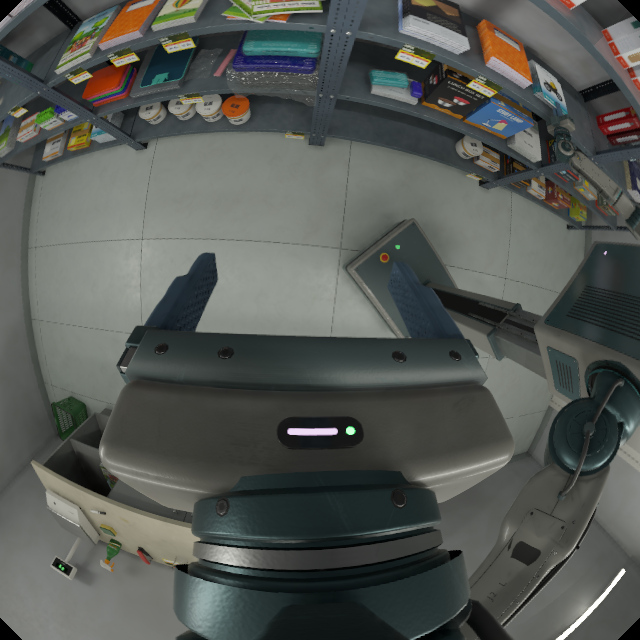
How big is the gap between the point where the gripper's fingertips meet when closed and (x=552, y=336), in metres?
0.401

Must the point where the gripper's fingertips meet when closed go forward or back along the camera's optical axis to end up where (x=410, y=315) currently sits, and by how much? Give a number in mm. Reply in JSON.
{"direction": "back", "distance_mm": 27}

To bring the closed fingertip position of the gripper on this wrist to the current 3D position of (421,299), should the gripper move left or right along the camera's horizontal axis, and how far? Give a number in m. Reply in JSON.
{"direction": "right", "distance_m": 0.061}

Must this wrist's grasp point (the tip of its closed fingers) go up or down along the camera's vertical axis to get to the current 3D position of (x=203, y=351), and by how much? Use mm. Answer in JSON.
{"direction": "down", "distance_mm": 41}

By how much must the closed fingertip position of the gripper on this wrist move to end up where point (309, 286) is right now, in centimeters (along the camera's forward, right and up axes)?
(134.9, -5.1, 16.1)

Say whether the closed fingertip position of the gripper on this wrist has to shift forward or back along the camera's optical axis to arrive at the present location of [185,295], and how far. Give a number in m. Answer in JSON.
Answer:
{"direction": "back", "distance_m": 0.049}

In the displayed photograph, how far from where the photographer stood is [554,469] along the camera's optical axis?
0.595 ft

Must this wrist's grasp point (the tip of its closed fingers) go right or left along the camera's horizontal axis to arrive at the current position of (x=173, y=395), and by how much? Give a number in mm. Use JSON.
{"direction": "left", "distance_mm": 27}

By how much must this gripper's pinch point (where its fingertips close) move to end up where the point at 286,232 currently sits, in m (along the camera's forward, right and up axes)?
(1.265, -0.180, 0.463)

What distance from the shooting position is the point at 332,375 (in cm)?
6.8

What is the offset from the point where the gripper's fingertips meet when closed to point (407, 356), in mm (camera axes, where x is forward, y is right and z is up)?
(-84, 36, -43)

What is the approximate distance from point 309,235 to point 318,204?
190mm

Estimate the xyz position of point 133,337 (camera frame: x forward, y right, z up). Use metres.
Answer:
(0.082, -0.070, -0.007)

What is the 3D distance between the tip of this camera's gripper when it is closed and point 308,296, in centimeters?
136.7

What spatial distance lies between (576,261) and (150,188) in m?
3.594

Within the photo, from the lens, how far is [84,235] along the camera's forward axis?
49.83 inches

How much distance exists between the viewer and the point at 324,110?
90.8 centimetres

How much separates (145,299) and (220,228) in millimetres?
674

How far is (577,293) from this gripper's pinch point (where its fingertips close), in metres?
0.466

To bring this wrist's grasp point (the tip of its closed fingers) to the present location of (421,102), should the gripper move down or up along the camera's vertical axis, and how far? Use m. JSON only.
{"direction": "up", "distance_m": 0.900}
